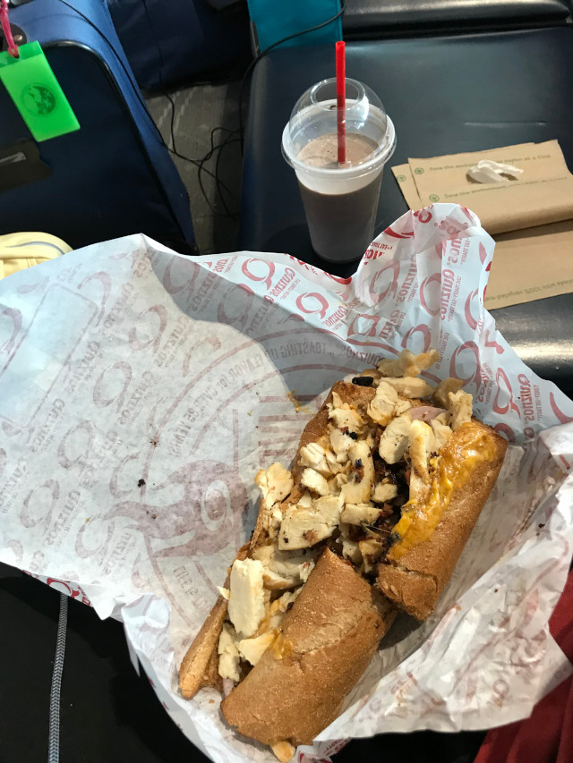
A straight line from the surface at (40, 139) to the red drinking straw located at (341, 101) would be 34.1 centimeters long.
The range from the camera to the red drinking straw is 54.3 centimeters.
A straight line from the clear plastic cup located at (330, 180) to the clear plastic dome lid located at (323, 128) would be 6.7 centimeters long.
From the viewpoint of this photo, the clear plastic dome lid is 61.4 centimeters away.
